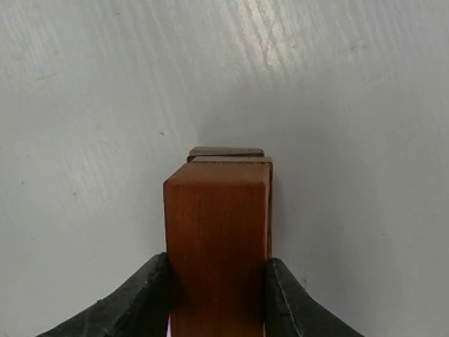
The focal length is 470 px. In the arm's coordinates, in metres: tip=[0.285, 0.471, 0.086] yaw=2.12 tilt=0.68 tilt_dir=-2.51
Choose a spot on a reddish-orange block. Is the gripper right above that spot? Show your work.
Reddish-orange block: pixel (219, 260)
Spot straight below the gripper: (216, 267)
Offset right in the picture ≈ 0.002 m
Offset up in the picture ≈ 0.006 m
Picture right, in the arm's axes = (cos(yaw), sin(yaw)) = (cos(2.12), sin(2.12)) = (-0.522, 0.853)
Picture up, in the arm's axes = (-sin(yaw), cos(yaw)) = (-0.853, -0.522)
Move = offset right * picture right + offset up * picture up = 0.002 * (-0.522, 0.853) + 0.006 * (-0.853, -0.522) = (-0.006, -0.001) m
New position = tip + move = (0.285, 0.471) + (-0.006, -0.001) = (0.279, 0.470) m
Length of the move = sqrt((-0.006)^2 + (-0.001)^2) = 0.006 m
Lined up (within 0.02 m)? 0.006 < 0.02, so yes
